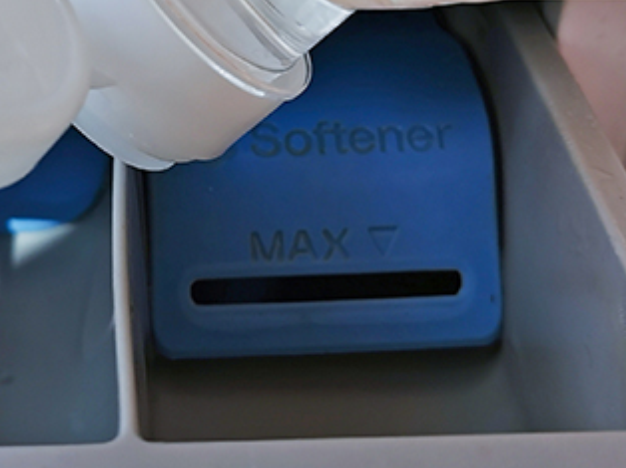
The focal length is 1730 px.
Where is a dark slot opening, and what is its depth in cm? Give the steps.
Pixel: (325, 287)
Edges: (192, 293), (459, 281)
Span in pixels = √((459 - 192)² + (293 - 281)²) = 267 px
Actual span ≈ 5.0 cm
Depth = focal length × actual span / span in pixels = 1730 × 5.0 / 267 = 32.4 cm
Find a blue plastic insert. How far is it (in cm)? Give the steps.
Pixel: (339, 212)
Edges: (156, 343), (483, 104)
Span in pixels = √((483 - 156)² + (343 - 104)²) = 405 px
Actual span ≈ 7.4 cm
Depth = focal length × actual span / span in pixels = 1730 × 7.4 / 405 = 31.6 cm
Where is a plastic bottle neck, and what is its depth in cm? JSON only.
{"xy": [186, 20], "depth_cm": 23.5}
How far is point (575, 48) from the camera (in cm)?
31.1
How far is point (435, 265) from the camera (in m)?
0.31
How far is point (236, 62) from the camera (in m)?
0.24
